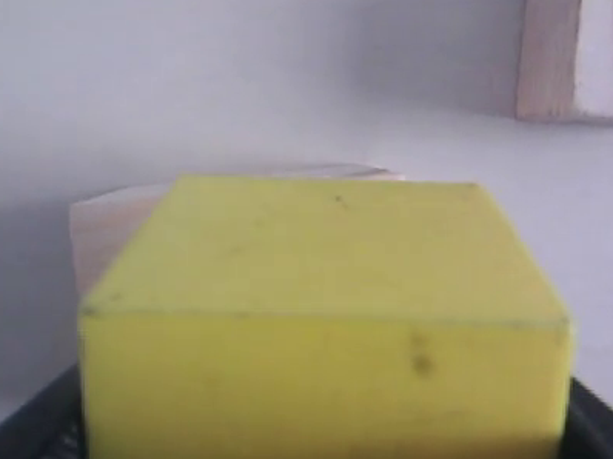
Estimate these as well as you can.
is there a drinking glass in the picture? no, there's no drinking glass in view.
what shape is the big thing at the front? it's a box-like block with flat faces and straight edges.
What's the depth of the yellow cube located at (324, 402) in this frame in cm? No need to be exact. approx. 8 centimeters
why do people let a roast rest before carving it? resting helps the meat hold on to its juices so it stays moist when you cut it.
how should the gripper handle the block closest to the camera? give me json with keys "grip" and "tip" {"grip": "close on two opposite flat sides", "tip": "keep it level and lift slowly so it doesn't knock the piece behind it"}
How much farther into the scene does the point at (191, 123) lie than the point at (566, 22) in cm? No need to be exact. approx. 4 centimeters
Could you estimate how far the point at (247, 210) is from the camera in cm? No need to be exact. approx. 11 centimeters
